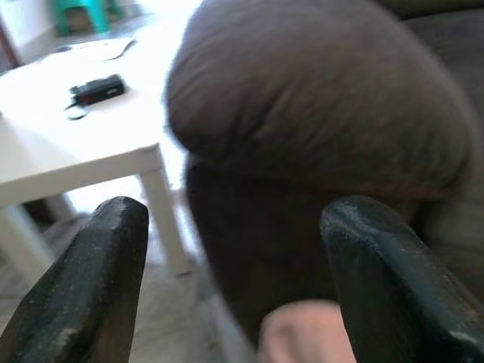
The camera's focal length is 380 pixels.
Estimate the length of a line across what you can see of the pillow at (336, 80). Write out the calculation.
Real size: about 23.0 cm
Edges: (178, 53), (469, 104)
Size in pixels = sqrt((469 - 178)^2 + (104 - 53)^2) = 295 px
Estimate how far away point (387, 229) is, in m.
0.07
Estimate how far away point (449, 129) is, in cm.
26.3
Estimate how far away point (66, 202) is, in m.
1.01
